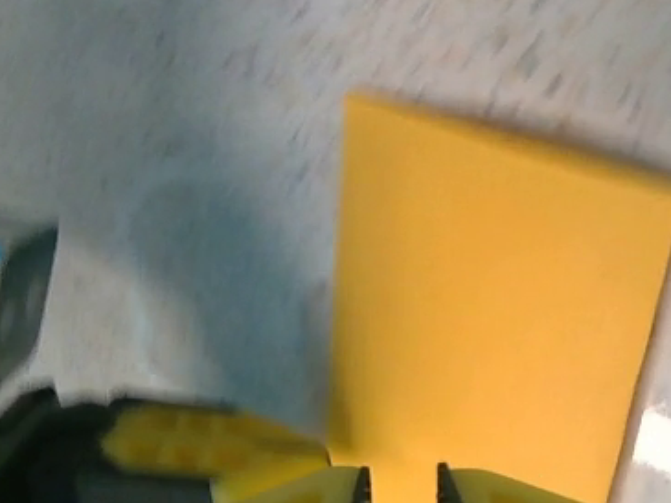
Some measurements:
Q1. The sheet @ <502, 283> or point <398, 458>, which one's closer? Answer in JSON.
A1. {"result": "sheet @ <502, 283>"}

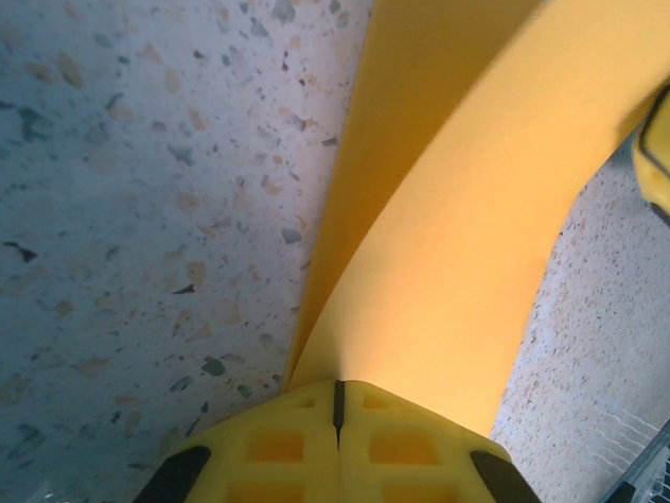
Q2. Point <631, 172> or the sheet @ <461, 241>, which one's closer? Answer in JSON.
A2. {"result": "sheet @ <461, 241>"}

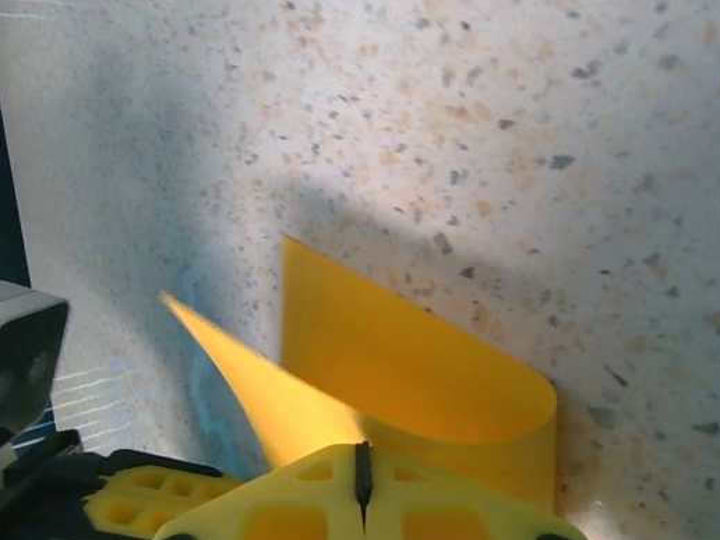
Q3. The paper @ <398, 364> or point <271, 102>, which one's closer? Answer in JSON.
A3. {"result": "paper @ <398, 364>"}

